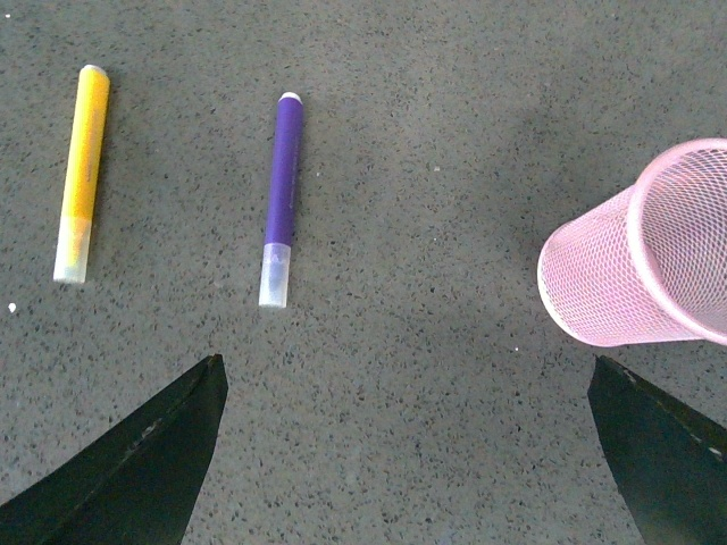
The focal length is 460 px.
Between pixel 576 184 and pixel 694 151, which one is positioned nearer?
pixel 694 151

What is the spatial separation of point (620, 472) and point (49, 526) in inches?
3.84

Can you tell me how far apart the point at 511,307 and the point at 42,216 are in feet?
0.91

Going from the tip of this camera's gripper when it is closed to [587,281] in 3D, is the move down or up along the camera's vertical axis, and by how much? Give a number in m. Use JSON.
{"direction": "up", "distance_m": 0.021}

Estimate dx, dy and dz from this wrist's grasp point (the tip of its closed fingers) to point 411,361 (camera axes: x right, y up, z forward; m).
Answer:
(0.018, -0.025, 0.153)

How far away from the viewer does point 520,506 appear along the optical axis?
24.2 centimetres

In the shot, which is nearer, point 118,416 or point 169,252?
point 118,416

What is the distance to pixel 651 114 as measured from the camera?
302 millimetres

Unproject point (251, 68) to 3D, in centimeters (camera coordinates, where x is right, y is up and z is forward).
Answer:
(-7.2, 13.6, 29.0)

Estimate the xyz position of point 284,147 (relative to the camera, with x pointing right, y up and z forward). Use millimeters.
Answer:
(-47, 78, 268)

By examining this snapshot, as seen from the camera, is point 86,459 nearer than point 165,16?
Yes

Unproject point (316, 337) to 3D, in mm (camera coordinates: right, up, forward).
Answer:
(-26, -33, 254)

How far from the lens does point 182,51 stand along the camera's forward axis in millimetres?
289

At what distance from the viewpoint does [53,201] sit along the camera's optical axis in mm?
260

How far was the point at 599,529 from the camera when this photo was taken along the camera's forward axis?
0.794 ft

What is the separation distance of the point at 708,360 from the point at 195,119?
342 mm

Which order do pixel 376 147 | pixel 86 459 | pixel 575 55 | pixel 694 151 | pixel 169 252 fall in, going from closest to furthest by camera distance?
pixel 86 459 → pixel 694 151 → pixel 169 252 → pixel 376 147 → pixel 575 55

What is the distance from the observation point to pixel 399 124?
0.947ft

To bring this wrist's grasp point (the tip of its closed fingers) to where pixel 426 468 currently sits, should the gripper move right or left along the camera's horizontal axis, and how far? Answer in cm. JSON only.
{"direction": "right", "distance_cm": 2.5}

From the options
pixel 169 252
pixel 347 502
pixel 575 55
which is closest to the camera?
pixel 347 502

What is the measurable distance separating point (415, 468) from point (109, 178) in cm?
24.1

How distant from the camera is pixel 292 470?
237mm

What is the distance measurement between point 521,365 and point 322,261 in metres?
0.13

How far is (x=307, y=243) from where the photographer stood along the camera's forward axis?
10.50 inches

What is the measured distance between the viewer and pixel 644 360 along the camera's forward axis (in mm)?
264

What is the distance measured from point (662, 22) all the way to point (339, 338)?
0.32 metres

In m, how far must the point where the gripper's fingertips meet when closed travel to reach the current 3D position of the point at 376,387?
0.15
